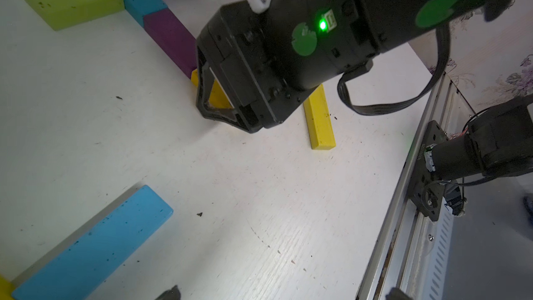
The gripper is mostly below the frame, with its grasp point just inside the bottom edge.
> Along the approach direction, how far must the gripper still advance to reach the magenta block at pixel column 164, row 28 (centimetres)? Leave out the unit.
17.8
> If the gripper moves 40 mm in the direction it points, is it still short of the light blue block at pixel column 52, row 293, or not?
No
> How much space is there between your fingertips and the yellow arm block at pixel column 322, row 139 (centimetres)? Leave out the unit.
19.5
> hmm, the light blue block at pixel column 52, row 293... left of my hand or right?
left
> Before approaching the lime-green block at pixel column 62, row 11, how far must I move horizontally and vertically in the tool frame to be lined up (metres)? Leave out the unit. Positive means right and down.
(-0.172, -0.125)
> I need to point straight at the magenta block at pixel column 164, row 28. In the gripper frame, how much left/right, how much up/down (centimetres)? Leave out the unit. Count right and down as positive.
(-11.3, -11.9)
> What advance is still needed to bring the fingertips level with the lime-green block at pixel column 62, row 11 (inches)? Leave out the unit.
5.5
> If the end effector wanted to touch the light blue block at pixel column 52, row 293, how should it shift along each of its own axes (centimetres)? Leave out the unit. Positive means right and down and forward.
(-13.6, 2.3, 2.0)
